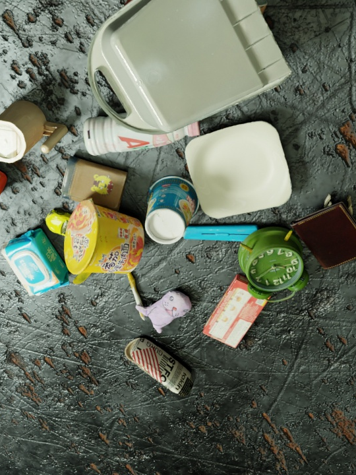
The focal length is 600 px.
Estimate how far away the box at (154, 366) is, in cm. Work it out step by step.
Edge pixels: (128, 342), (191, 389)
Actual size ≈ 16.8 cm
Apparent size = √((191 - 128)² + (389 - 342)²) = 79 px
Distance = focal length · actual size / apparent size = 600 · 16.8 / 79 = 127.6 cm
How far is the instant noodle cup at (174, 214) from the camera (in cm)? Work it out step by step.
Edge pixels: (171, 175), (171, 244)
Actual size ≈ 12.3 cm
Apparent size = 244 - 175 = 69 px
Distance = focal length · actual size / apparent size = 600 · 12.3 / 69 = 107.0 cm
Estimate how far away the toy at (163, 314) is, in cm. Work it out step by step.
Edge pixels: (152, 324), (189, 297)
Actual size ≈ 9.3 cm
Apparent size = √((189 - 152)² + (324 - 297)²) = 46 px
Distance = focal length · actual size / apparent size = 600 · 9.3 / 46 = 121.3 cm
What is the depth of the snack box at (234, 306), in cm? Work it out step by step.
Edge pixels: (246, 278), (208, 336)
Actual size ≈ 13.8 cm
Apparent size = √((246 - 208)² + (336 - 278)²) = 69 px
Distance = focal length · actual size / apparent size = 600 · 13.8 / 69 = 120.0 cm
